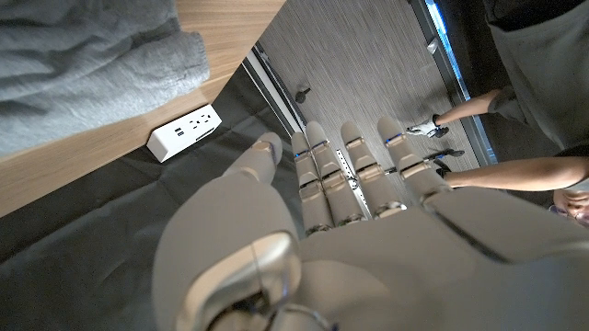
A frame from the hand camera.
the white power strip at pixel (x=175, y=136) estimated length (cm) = 15
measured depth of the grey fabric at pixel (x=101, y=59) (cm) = 12
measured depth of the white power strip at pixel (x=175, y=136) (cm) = 39
